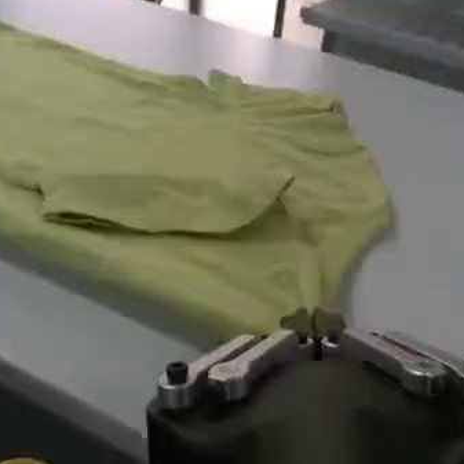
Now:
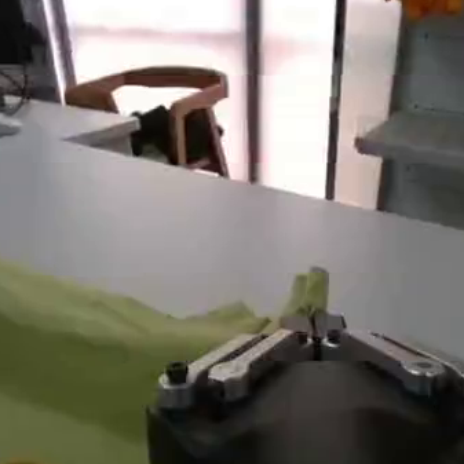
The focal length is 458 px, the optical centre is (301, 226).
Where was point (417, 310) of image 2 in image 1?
[350, 109]
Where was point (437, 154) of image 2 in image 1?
[373, 31]
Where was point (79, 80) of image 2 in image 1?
out of view
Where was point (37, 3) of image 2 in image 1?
out of view
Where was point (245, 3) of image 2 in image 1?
out of view
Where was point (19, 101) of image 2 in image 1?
out of view
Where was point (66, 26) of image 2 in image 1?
out of view
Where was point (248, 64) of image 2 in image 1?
out of view
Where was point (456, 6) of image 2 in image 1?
out of view
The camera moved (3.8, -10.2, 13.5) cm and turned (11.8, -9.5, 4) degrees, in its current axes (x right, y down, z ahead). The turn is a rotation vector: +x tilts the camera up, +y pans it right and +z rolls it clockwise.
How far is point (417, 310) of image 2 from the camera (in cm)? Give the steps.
In image 1: (350, 109)
Lens distortion: small
Corrected for the turn = (350, 109) rotated by (-11.8, 9.5, -4) degrees = (421, 198)
Disparity in y = 198 - 310 = -112 px
Pixels from centre = 198 - 226 = -28 px
Depth = (focal length * move down - pixels from centre * move ahead) / disparity = (458 * (-10.2) - (-28) * 13.5) / (-112) = (-4671.6 - (-378)) / (-112) = -4293.6 / (-112) = 38.3 cm
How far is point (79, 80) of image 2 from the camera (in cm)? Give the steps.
In image 1: out of view, so can't triangulate
Depth ~ 243.2 cm
